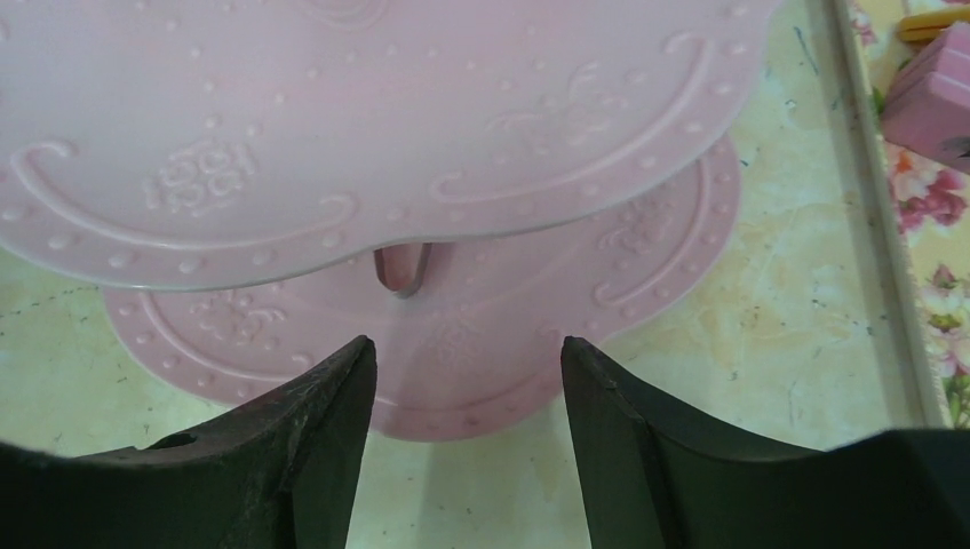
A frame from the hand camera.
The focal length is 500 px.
teleop check: sideways distance from claw to the pink three-tier cake stand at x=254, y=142?
1) 0.04 metres right
2) 0.04 metres left
Answer:
2
